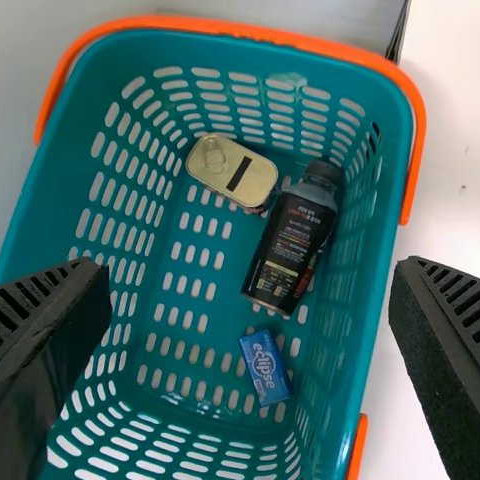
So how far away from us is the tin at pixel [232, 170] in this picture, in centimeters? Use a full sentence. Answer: The camera sees the tin at pixel [232, 170] at a depth of 42.9 centimeters.
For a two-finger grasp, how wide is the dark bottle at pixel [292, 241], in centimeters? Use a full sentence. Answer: From the image, the width of the dark bottle at pixel [292, 241] is estimated at 6.3 centimeters.
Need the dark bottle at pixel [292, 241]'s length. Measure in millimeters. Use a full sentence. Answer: The physical length of the dark bottle at pixel [292, 241] comes to roughly 165 millimeters.
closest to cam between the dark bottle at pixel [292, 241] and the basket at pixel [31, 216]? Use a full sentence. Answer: When the dark bottle at pixel [292, 241] and the basket at pixel [31, 216] are compared by distance to the camera, the closer is the basket.
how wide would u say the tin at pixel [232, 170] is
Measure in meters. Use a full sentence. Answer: In reality, the tin at pixel [232, 170] is 0.058 meters wide.
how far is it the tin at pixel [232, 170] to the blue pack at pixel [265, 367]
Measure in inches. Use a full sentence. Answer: The vector from the tin at pixel [232, 170] to the blue pack at pixel [265, 367] has a length of 8.5 inches.
